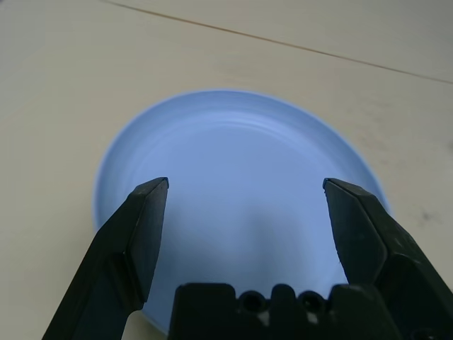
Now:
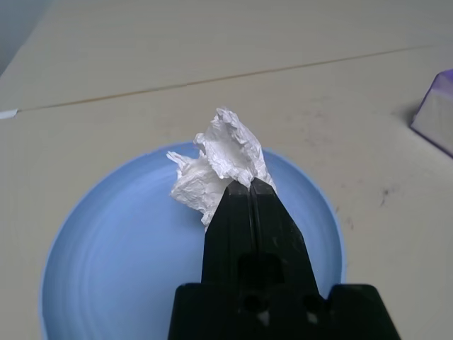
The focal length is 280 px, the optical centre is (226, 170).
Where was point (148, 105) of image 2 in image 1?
[213, 48]
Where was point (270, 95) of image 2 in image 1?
[334, 84]
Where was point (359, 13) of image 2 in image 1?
[437, 36]
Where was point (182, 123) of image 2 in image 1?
[244, 79]
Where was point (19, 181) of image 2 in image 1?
[71, 75]
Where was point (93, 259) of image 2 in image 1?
[141, 178]
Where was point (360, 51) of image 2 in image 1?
[429, 74]
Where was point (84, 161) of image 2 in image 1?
[140, 79]
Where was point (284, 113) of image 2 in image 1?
[344, 107]
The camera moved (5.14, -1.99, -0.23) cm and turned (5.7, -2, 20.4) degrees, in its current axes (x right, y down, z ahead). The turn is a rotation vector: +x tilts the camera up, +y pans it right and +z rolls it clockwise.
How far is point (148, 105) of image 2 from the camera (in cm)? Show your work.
Same point in image 1: (213, 48)
Lens distortion: small
With the camera's turn undone = (213, 48) rotated by (-5.7, 2, -20.4) degrees = (188, 90)
Shift in x = 188 − 148 = 40 px
Pixels from centre = 188 − 226 = -38 px
Depth = (focal length × move right − pixels from centre × move ahead) / shift = (280 × 5.14 − (-38) × (-0.23)) / 40 = (1439.2 − 8.74) / 40 = 1430.46 / 40 = 35.8 cm
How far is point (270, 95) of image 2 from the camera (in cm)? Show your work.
Same point in image 1: (334, 84)
Lens distortion: small
With the camera's turn undone = (334, 84) rotated by (-5.7, 2, -20.4) degrees = (310, 79)
Shift in x = 310 − 270 = 40 px
Pixels from centre = 310 − 226 = 84 px
Depth = (focal length × move right − pixels from centre × move ahead) / shift = (280 × 5.14 − 84 × (-0.23)) / 40 = (1439.2 − (-19.32)) / 40 = 1458.52 / 40 = 36.5 cm
